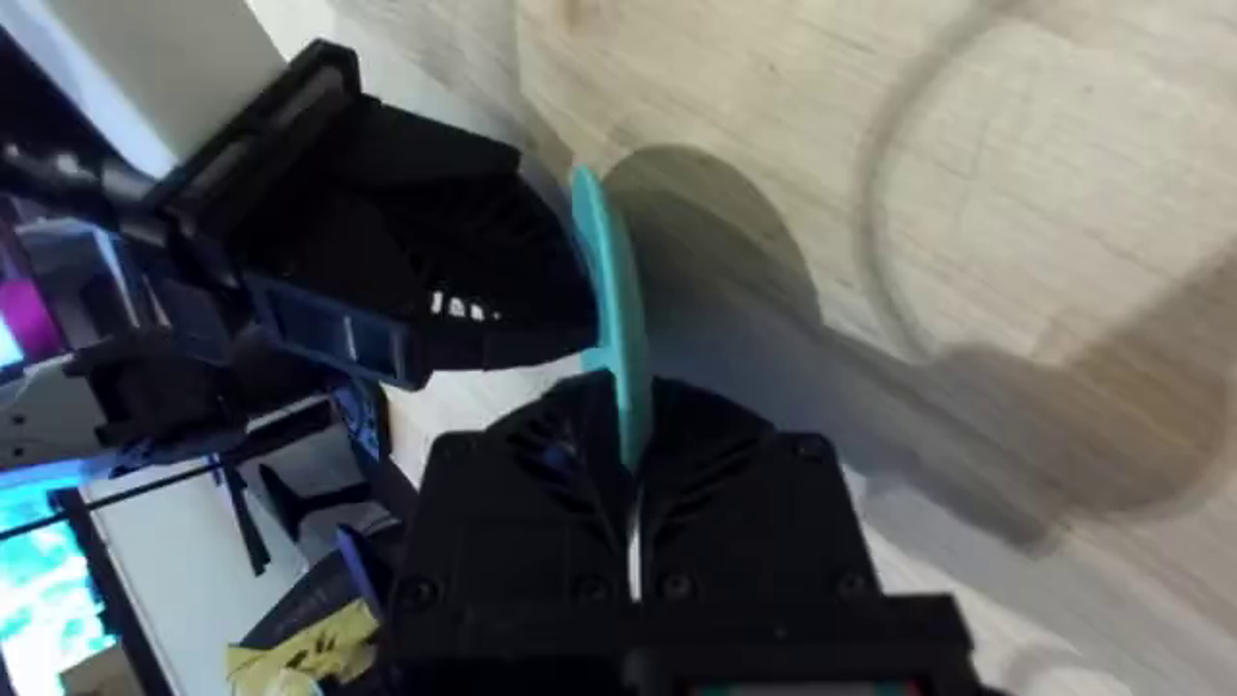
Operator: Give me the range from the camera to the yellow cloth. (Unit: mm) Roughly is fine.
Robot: 1643 millimetres
